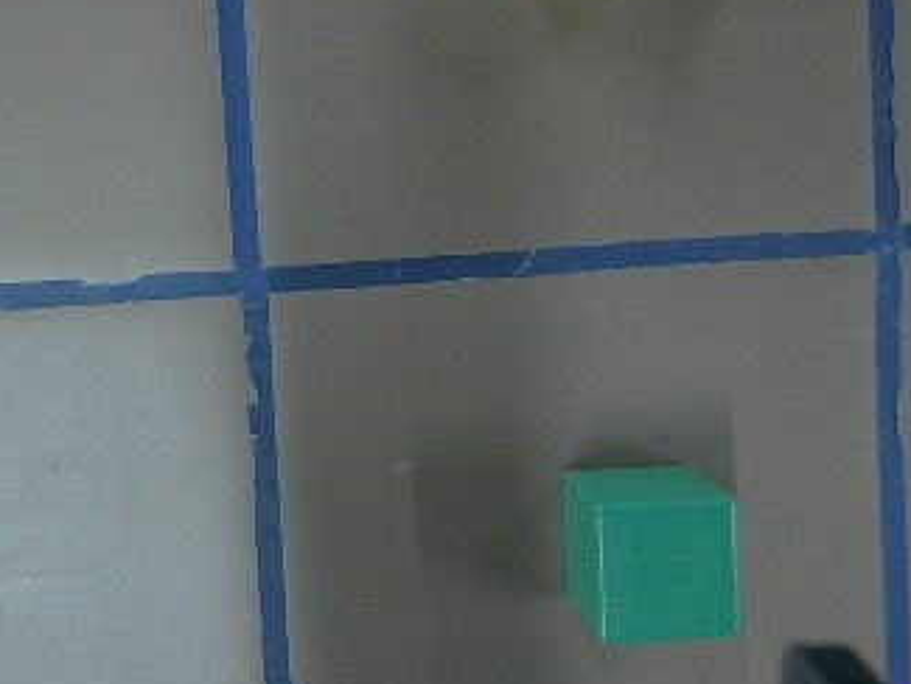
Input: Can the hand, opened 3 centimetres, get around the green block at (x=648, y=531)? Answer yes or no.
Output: no
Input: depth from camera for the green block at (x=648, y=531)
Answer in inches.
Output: 17.5 inches
